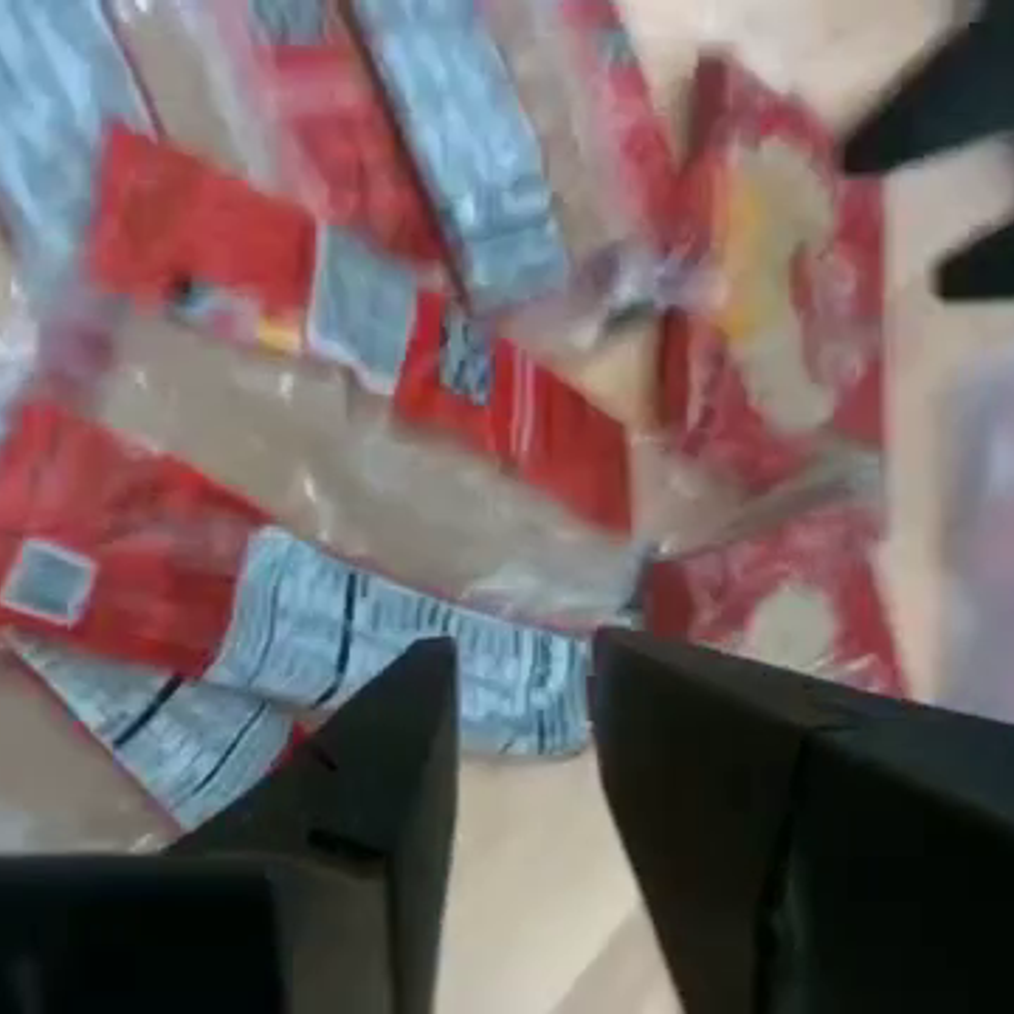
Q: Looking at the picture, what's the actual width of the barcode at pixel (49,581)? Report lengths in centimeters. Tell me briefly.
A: Best guess: 1.5 centimeters.
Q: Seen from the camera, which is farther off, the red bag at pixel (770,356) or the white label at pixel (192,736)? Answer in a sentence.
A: I'd go with the red bag.
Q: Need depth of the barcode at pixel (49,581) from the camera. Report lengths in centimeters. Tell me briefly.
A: Maybe 17.6 centimeters.
